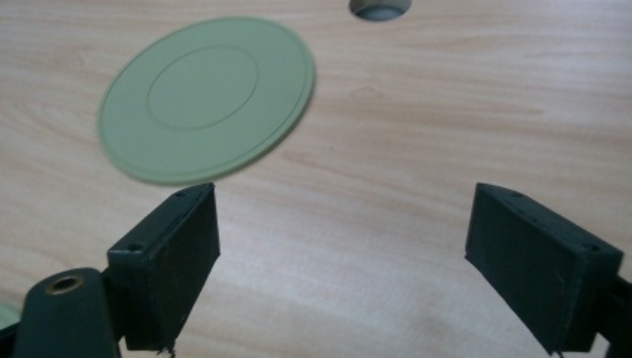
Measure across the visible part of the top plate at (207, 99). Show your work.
Actual span: about 16.0 cm
Opposite edges: (104, 152), (307, 50)
Span in pixels = sqrt((307 - 104)^2 + (152 - 50)^2) = 227 px
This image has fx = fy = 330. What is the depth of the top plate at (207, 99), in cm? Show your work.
Depth = focal length * actual span / span in pixels = 330 * 16.0 / 227 = 23.3 cm
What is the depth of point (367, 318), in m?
0.15
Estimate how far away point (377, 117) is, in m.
0.20
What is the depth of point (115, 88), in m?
0.25
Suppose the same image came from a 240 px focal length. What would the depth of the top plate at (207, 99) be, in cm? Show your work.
Depth = focal length * actual span / span in pixels = 240 * 16.0 / 227 = 16.9 cm
